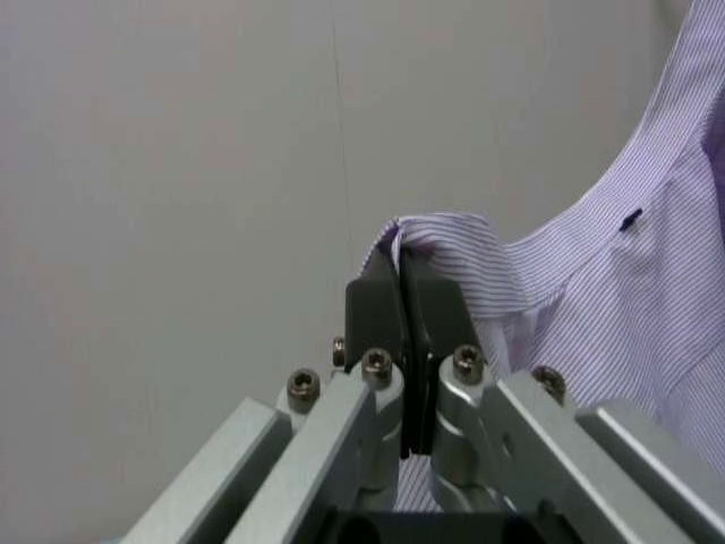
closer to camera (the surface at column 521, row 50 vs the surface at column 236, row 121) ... surface at column 236, row 121
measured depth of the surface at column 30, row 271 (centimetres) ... 54.5
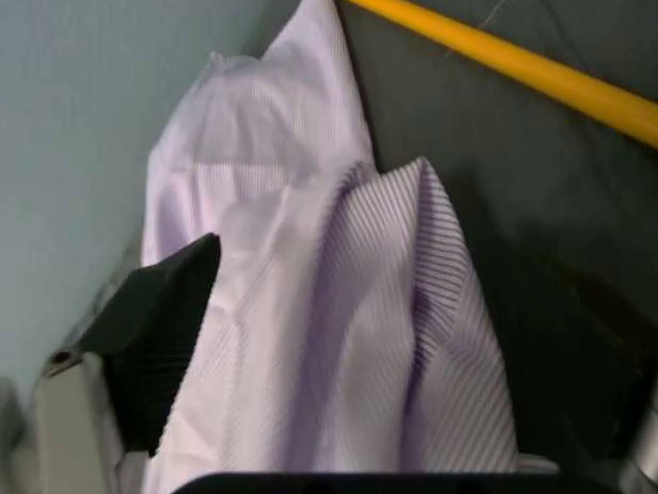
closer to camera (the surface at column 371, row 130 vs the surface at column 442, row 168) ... surface at column 442, row 168
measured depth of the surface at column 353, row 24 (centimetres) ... 25.6
